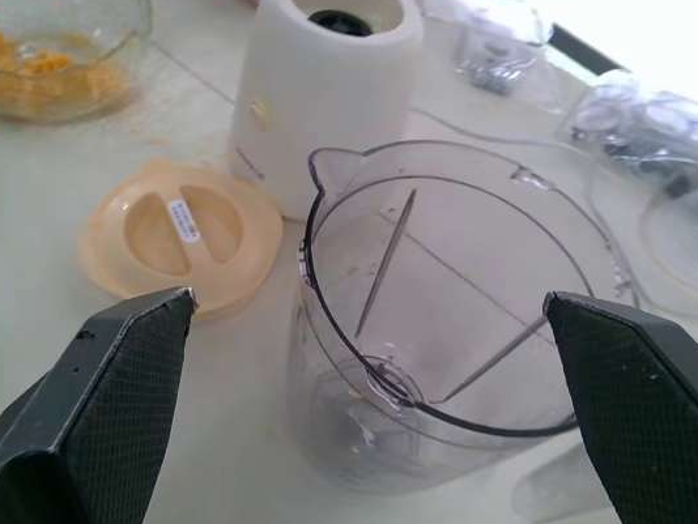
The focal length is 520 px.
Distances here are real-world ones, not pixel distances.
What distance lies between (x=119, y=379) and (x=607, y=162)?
0.591 metres

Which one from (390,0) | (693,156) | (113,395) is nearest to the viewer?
(113,395)

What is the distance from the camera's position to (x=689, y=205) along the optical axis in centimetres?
51.5

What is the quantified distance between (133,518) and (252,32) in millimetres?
339

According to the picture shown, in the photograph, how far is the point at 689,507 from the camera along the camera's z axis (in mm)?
62

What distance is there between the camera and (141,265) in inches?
12.81

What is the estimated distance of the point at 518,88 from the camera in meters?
0.608

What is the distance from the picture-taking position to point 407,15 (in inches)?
13.74

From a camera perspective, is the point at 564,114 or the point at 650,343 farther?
the point at 564,114

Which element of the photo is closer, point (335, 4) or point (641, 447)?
point (641, 447)

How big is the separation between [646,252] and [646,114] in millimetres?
179

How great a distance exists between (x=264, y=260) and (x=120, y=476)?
0.959 feet

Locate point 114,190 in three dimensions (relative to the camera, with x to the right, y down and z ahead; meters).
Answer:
(-0.162, -0.050, 0.353)

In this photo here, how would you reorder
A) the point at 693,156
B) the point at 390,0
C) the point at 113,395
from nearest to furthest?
the point at 113,395, the point at 390,0, the point at 693,156

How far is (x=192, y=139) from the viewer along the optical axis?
43.1 centimetres

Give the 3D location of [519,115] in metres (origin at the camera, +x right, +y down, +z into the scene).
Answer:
(0.187, -0.160, 0.574)

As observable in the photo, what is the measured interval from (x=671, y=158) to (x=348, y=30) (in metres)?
0.392

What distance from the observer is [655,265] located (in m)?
0.479

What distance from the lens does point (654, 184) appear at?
55.0 centimetres

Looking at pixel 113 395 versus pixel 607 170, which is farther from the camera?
pixel 607 170

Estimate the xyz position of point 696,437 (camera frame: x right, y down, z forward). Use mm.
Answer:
(41, 21, 61)

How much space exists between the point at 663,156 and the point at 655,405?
1.896 feet

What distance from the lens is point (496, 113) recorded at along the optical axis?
568mm
